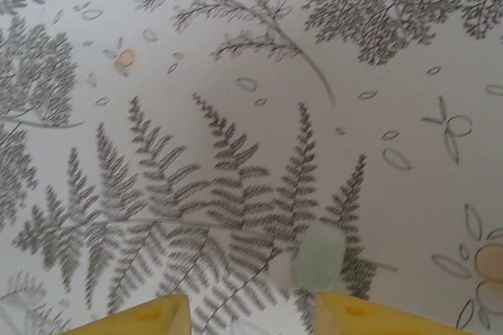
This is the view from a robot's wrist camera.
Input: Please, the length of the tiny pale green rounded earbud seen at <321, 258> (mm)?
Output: Best guess, 22 mm.
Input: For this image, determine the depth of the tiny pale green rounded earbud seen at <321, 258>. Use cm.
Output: It's roughly 12.3 cm from the lens.
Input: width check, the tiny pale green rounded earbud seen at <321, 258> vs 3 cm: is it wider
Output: no
